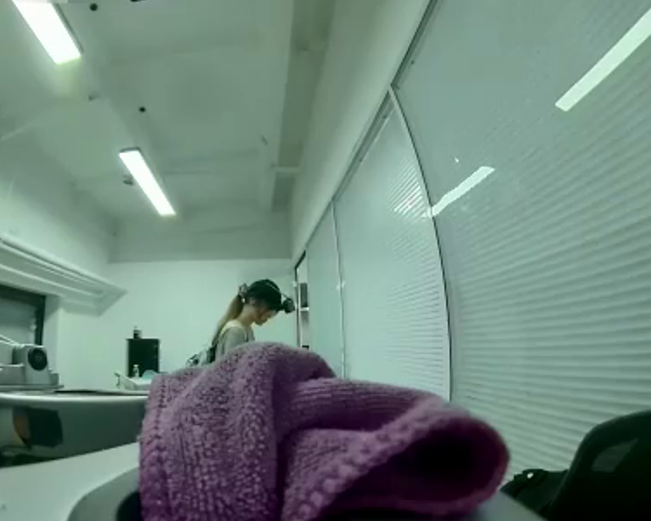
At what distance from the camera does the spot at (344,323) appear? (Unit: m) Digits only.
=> 2.006
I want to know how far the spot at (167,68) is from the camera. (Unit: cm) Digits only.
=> 176.9
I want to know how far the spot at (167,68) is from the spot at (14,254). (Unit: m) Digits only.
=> 2.349
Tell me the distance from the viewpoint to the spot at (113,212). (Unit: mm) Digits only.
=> 3464
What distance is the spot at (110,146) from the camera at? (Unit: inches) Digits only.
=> 89.2
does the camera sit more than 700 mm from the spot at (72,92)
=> Yep.
